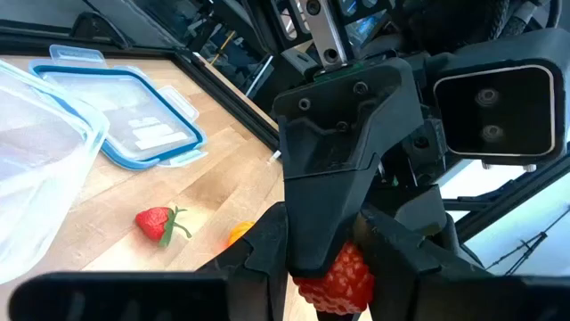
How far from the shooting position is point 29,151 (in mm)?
253

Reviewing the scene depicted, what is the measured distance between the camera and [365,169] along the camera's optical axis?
0.307 ft

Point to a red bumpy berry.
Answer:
(337,281)

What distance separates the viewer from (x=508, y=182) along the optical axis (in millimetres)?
595

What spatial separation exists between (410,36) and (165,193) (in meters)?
0.291

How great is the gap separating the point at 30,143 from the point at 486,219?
751 millimetres

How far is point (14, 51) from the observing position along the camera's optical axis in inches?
12.43

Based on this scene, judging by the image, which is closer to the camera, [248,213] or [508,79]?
[508,79]

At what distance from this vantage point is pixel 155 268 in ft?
0.841

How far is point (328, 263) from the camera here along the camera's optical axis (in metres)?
0.081

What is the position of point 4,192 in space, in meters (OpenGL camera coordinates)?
(-0.215, -0.022, -0.217)

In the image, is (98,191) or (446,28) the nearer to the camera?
(446,28)

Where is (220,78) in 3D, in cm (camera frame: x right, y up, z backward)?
(-17.2, 21.5, -73.5)

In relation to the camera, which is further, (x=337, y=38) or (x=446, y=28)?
(x=446, y=28)

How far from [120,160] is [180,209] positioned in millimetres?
82

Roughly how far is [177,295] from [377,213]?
70 millimetres

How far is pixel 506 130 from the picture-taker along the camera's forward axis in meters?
0.127

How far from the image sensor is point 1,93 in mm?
215
